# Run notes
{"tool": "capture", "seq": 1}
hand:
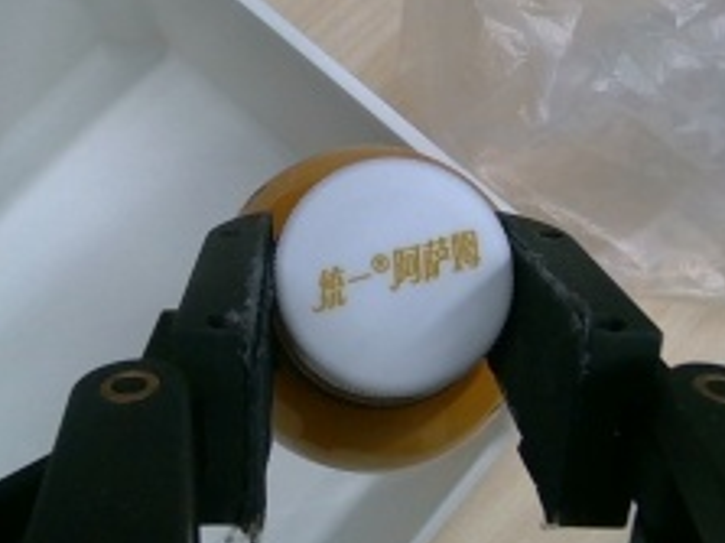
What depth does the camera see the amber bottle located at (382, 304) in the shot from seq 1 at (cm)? 9.2 cm
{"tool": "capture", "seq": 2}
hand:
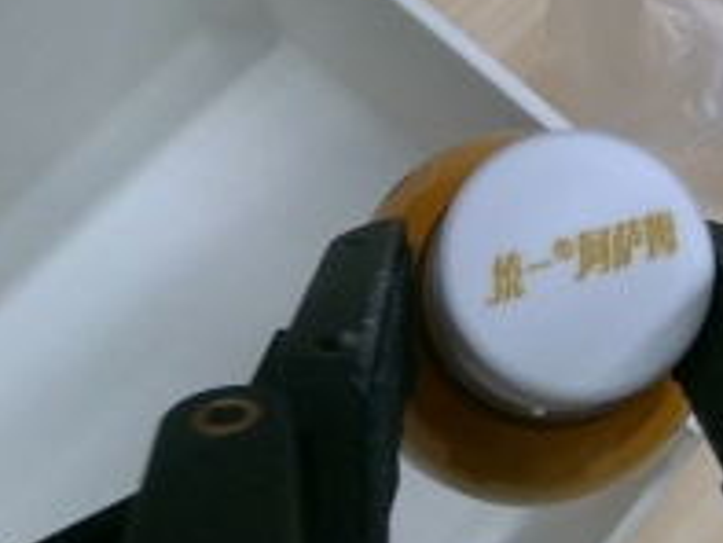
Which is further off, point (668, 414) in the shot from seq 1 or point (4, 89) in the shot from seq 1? point (4, 89) in the shot from seq 1
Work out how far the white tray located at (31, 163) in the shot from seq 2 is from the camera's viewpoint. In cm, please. 25.6 cm
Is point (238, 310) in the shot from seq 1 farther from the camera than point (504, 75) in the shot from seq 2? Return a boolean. false
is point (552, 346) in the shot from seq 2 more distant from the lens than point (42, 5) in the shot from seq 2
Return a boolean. false
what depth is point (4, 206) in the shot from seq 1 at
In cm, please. 25.0 cm
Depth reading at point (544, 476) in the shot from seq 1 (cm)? 8.5 cm
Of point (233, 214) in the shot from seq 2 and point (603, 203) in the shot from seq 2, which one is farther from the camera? point (233, 214) in the shot from seq 2
